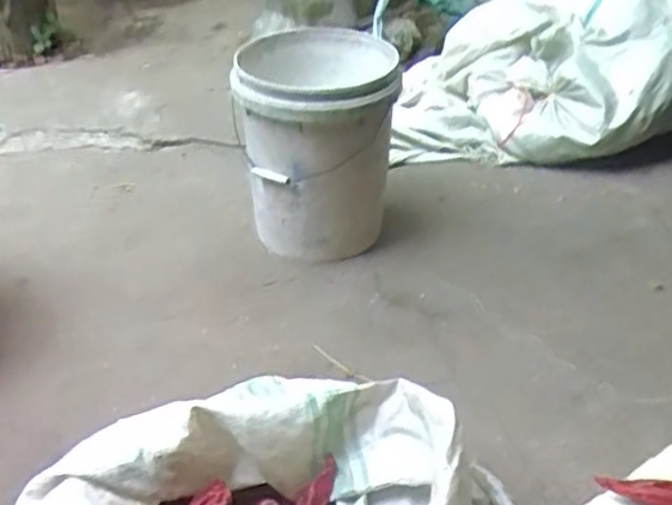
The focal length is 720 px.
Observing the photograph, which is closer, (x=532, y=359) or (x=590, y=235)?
(x=532, y=359)

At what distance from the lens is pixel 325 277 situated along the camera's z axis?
1.307 meters

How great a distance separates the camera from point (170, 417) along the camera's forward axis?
0.800 m

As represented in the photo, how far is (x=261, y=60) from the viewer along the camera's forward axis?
121.2 centimetres

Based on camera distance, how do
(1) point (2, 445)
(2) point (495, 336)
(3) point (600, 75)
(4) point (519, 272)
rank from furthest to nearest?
(3) point (600, 75) → (4) point (519, 272) → (2) point (495, 336) → (1) point (2, 445)

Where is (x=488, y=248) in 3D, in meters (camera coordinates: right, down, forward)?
(0.303, -0.008, 1.423)

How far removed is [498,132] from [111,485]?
1.250 metres

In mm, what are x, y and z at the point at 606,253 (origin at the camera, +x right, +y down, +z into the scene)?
(536, 1, 1416)

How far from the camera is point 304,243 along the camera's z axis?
1.317m

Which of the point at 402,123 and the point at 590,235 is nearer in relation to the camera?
the point at 590,235

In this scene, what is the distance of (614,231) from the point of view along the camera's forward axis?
1474mm

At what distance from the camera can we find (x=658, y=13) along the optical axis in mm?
1672

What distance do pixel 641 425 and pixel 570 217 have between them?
593 millimetres

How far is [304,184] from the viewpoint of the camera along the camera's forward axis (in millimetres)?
1235

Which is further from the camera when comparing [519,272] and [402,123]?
[402,123]

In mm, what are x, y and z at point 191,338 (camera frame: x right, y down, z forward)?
(-251, 149, 1245)

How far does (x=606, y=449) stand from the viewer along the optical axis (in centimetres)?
101.6

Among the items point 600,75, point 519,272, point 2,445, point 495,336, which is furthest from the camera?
point 600,75

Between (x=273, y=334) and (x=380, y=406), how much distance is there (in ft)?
1.089

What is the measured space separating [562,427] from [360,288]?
421mm

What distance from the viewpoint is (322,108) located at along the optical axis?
1156 mm

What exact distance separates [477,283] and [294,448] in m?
0.594

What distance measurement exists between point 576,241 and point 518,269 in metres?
0.176
